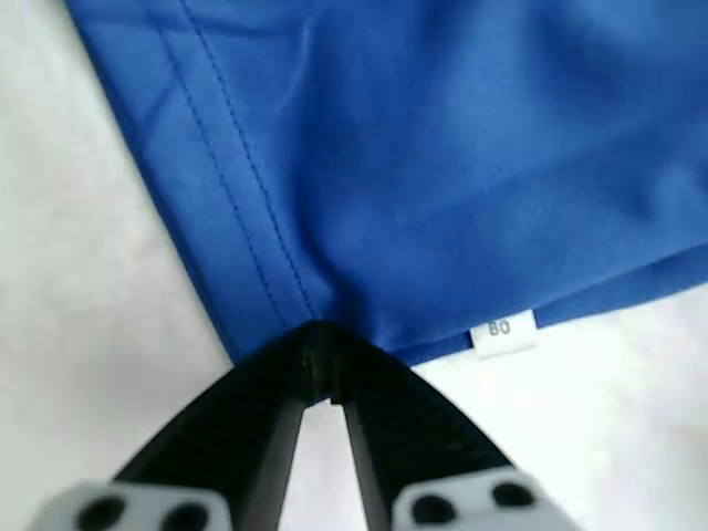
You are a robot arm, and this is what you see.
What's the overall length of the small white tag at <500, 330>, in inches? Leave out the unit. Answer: 0.6
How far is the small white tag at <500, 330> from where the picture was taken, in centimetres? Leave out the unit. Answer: 11.6
